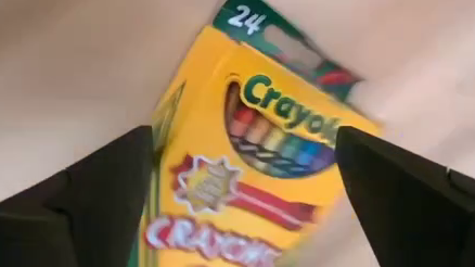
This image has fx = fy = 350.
Prompt: What forward advance puts the fingertips level with the crayon box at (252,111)?
Response: 0.8 inches.

